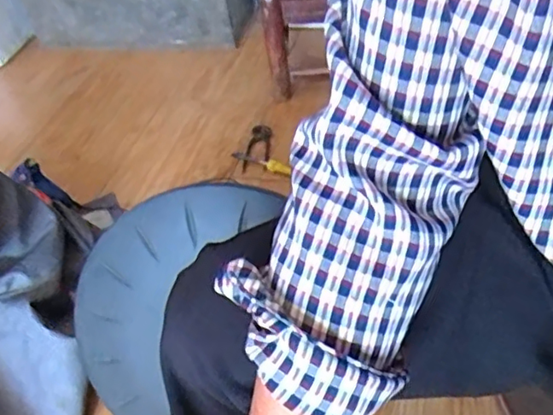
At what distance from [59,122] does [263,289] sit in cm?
145.9

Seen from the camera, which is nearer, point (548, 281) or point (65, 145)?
point (548, 281)

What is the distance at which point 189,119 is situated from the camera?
1.523 m

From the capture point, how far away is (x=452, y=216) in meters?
0.378

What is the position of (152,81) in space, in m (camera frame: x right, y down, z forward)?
(-0.363, -0.368, 1.682)

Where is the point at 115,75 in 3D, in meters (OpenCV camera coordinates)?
(-0.486, -0.399, 1.741)

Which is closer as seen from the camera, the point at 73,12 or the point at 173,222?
the point at 173,222

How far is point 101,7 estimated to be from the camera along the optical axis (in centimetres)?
170.8

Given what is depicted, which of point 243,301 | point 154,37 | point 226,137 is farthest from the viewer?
point 154,37

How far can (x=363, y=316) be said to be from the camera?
348 mm

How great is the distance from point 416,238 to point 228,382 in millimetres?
171

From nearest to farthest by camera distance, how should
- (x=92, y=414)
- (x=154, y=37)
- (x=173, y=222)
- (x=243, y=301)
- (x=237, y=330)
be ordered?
(x=243, y=301)
(x=237, y=330)
(x=173, y=222)
(x=92, y=414)
(x=154, y=37)

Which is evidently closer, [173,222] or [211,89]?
[173,222]

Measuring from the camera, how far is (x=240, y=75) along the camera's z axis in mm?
1609

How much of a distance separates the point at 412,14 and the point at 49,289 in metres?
0.891

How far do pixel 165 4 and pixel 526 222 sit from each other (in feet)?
4.925

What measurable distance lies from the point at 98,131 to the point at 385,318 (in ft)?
4.500

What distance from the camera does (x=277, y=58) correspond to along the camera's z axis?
4.490 feet

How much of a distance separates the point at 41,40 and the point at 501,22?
201.9cm

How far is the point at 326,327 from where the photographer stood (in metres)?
0.347

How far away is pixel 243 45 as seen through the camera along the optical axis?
1692mm

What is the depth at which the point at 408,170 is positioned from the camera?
35.2 cm

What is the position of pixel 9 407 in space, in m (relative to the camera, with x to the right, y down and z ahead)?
(-0.410, 0.308, 0.886)
